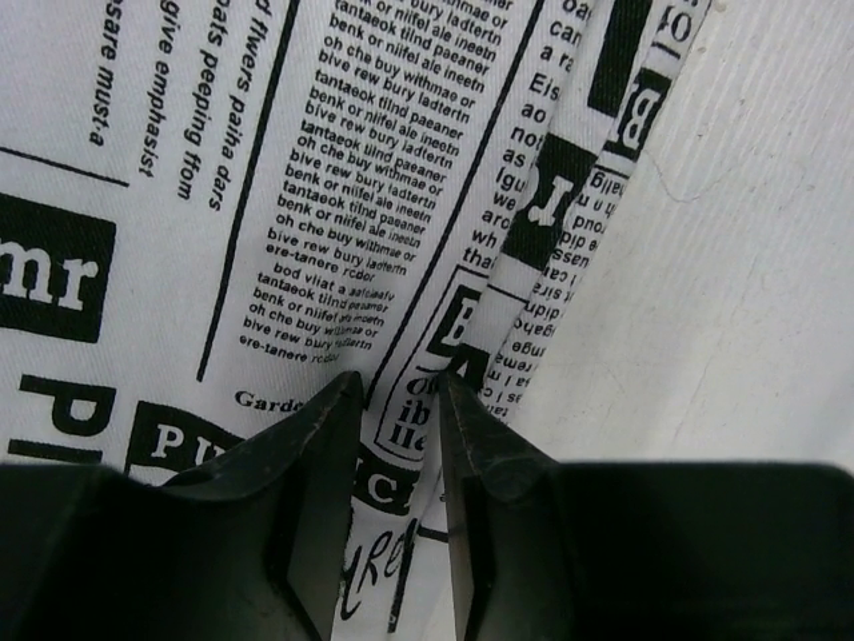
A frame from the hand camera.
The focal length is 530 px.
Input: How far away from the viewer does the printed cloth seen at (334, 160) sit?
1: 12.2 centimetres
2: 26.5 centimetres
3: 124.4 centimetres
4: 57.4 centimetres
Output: 1
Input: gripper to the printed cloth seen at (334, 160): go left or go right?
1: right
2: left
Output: 2
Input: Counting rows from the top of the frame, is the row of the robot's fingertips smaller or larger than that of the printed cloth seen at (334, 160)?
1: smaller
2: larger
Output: 2
